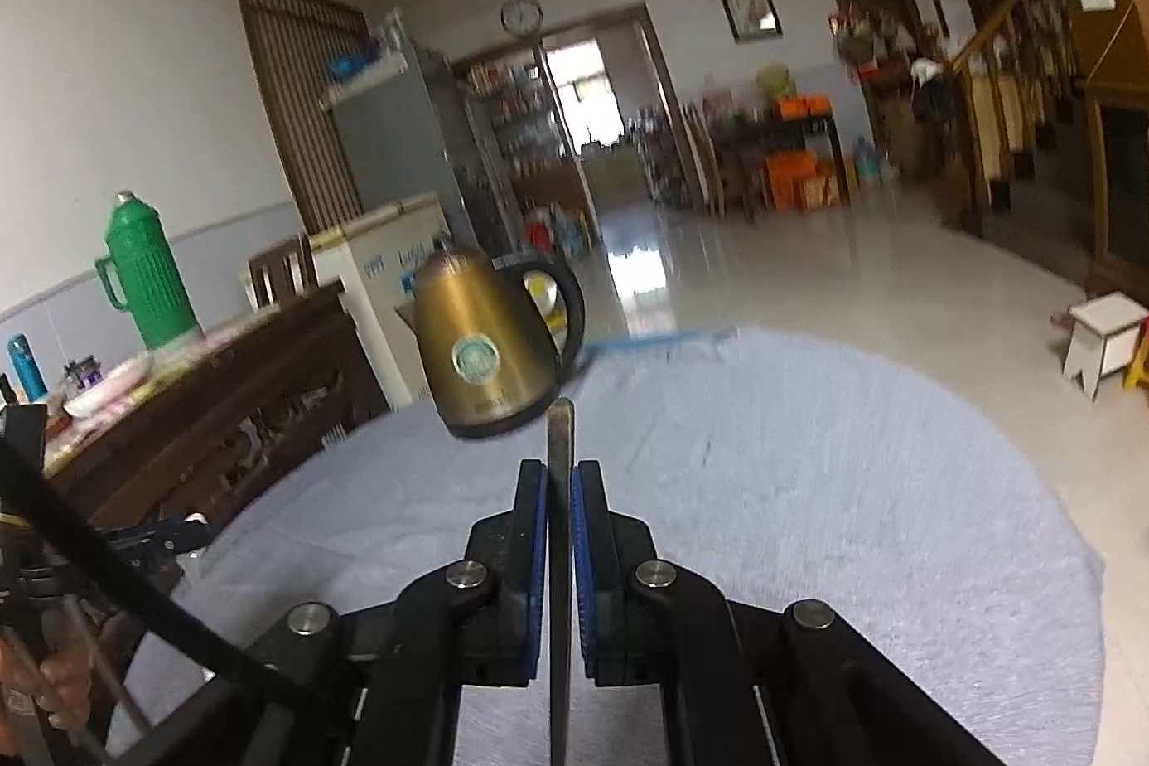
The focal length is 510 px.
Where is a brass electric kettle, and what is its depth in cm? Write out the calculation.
Pixel: (495, 368)
Endpoints: (498, 259), (498, 433)
Size in the image = 433 - 259 = 174 px
True size ~ 19.9 cm
Distance = focal length * true size / size in the image = 510 * 19.9 / 174 = 58.3 cm
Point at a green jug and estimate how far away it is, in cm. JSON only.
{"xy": [141, 259], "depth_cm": 69.3}
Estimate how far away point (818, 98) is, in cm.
319.0
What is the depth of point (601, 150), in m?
4.601
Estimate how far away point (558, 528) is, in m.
0.115
